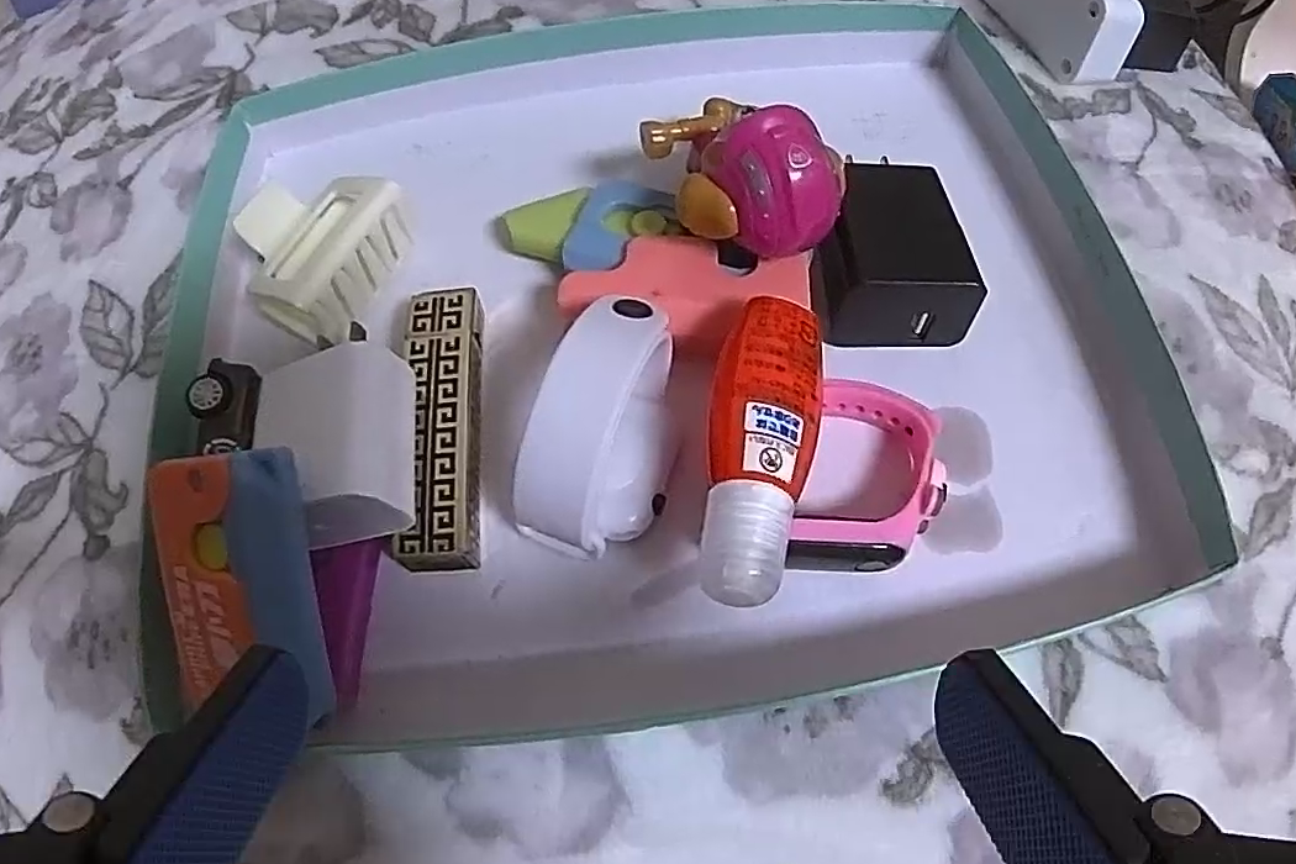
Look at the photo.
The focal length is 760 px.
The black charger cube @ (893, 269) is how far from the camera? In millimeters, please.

193

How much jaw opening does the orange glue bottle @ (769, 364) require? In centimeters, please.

2.4

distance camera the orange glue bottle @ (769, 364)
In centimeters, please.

17.4

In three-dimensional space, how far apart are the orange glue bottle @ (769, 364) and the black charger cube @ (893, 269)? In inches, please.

2.0

